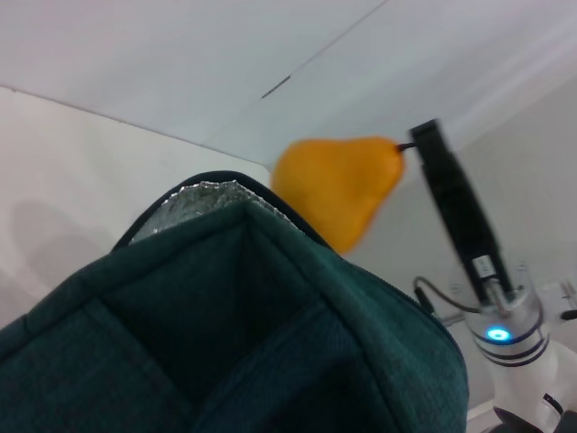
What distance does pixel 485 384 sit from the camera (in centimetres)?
162.0

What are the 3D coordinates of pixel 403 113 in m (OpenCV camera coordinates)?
(0.209, -0.187, 1.021)

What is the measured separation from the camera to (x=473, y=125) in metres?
1.448

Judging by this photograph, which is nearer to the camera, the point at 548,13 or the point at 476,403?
the point at 548,13

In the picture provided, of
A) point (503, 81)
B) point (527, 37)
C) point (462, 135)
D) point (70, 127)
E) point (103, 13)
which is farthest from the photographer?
point (462, 135)

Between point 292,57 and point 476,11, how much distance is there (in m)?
0.303

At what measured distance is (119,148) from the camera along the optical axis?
0.541 m

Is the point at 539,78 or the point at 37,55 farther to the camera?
the point at 539,78

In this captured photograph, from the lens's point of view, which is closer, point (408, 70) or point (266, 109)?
point (266, 109)

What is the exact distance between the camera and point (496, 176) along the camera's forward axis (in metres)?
1.654

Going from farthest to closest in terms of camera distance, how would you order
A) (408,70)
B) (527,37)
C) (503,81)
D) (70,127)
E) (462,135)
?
(462,135), (503,81), (527,37), (408,70), (70,127)

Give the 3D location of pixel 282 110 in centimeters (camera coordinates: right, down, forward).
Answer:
(-0.8, -13.9, 73.0)

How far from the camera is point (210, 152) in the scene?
0.735 metres

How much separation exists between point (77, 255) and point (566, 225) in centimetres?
153.5

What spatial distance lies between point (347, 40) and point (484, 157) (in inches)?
44.72

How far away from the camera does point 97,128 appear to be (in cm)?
52.6

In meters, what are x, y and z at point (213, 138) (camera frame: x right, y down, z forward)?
(-0.095, -0.099, 0.711)

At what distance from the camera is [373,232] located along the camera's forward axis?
175.7 centimetres

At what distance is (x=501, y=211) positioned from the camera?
1.657 m

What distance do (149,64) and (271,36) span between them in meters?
0.127

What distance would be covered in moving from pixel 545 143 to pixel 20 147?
5.011ft

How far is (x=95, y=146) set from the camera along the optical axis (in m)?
0.508

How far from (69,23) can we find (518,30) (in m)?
0.761
